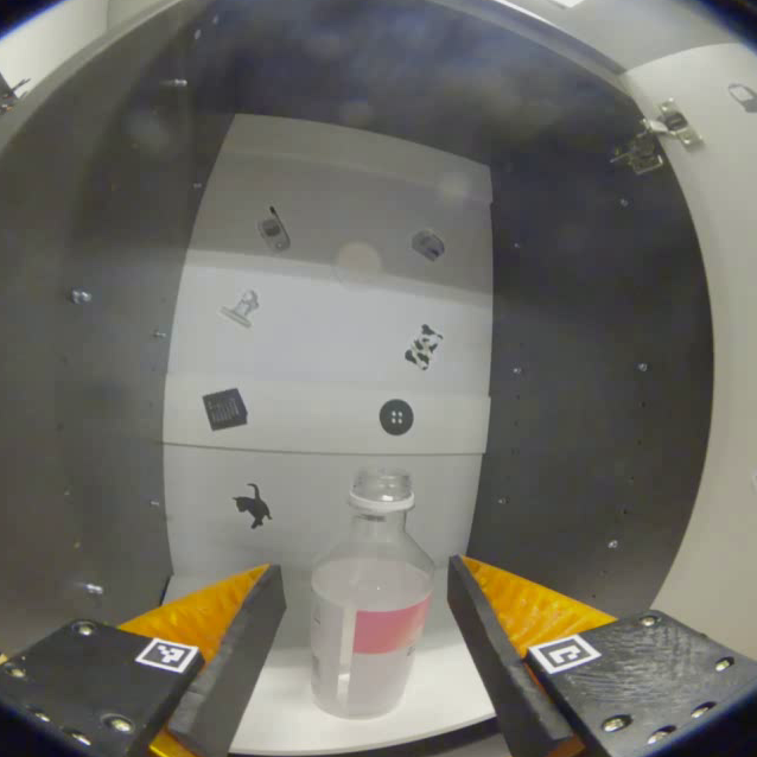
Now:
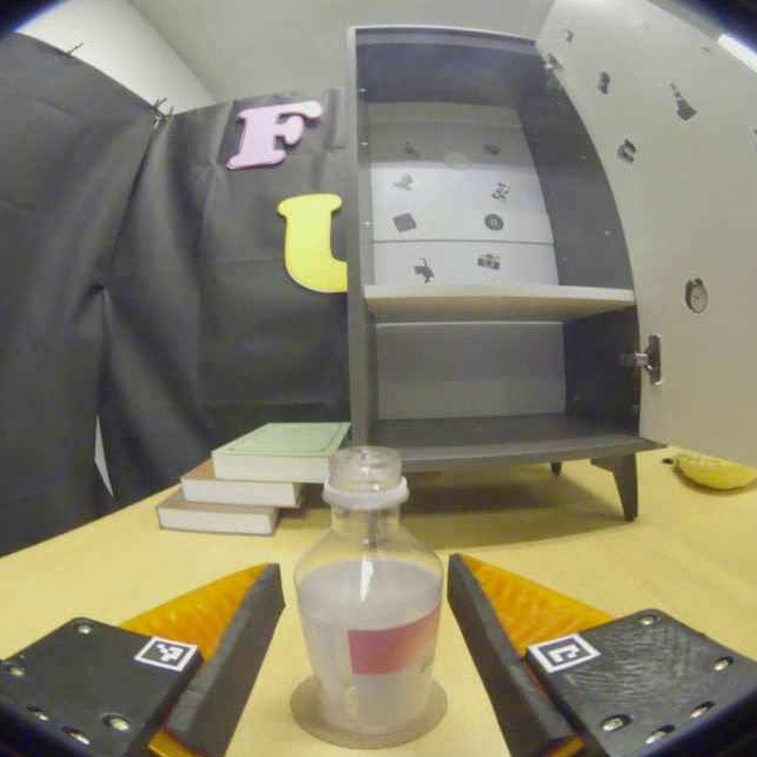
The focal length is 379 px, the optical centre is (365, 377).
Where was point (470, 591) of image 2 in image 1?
on the gripper
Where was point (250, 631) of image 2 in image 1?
on the gripper
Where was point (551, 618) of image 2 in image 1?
on the gripper
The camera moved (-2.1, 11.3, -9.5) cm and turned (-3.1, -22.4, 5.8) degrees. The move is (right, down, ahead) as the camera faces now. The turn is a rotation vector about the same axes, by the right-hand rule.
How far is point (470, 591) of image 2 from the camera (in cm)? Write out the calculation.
Match in image 1: it moves with the camera, so can't triangulate
Estimated depth ~ 10.9 cm
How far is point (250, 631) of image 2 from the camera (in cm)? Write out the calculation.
Match in image 1: it moves with the camera, so can't triangulate
Estimated depth ~ 9.3 cm
